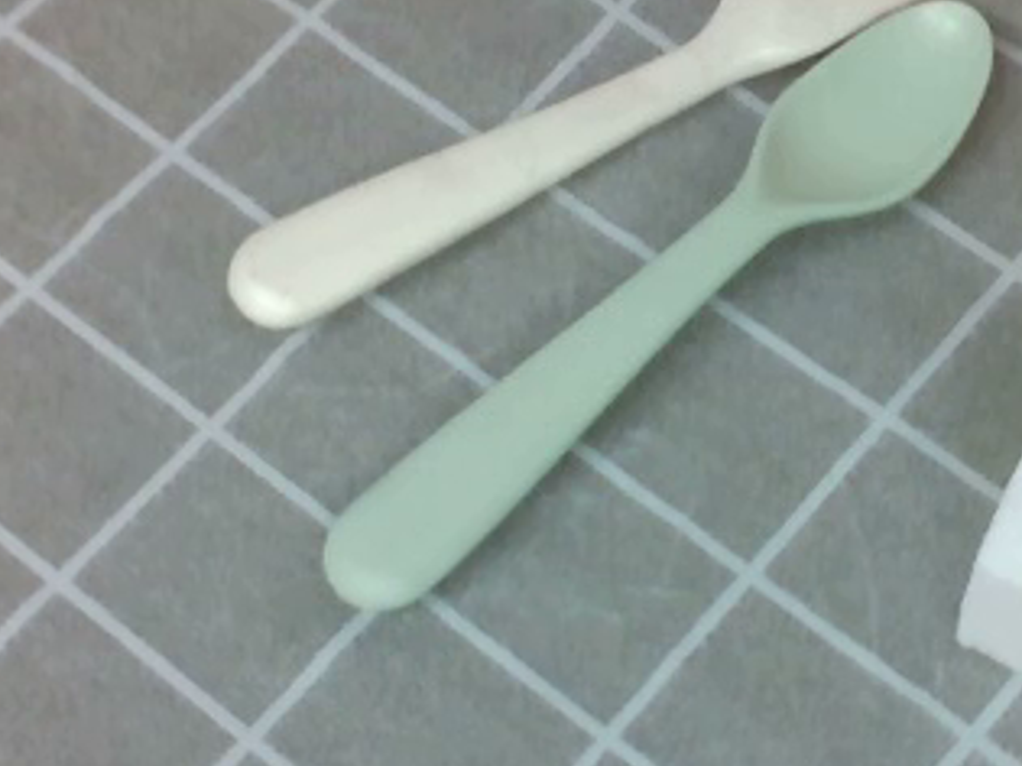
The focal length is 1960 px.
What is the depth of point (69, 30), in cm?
40.0
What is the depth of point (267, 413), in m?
0.365
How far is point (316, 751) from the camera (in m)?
0.341
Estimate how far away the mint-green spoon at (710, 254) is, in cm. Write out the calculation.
True span ~ 16.1 cm
Edge pixels: (327, 569), (985, 30)
Span in the image = sqrt((985 - 327)**2 + (569 - 30)**2) = 851 px
Depth = focal length * true span / span in the image = 1960 * 16.1 / 851 = 37.1 cm
